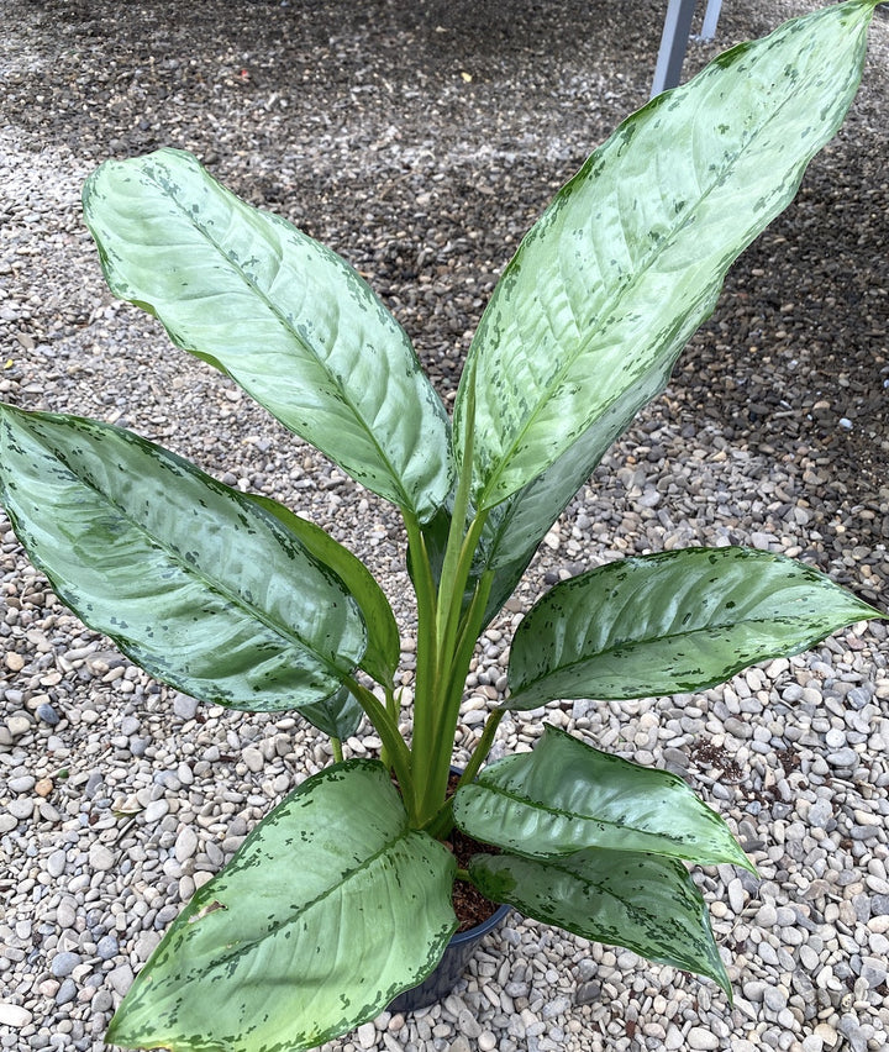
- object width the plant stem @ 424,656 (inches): 0.5
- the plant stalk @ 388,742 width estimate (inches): 0.5
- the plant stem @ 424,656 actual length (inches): 7.3
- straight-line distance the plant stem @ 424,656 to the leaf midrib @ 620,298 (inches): 10.8
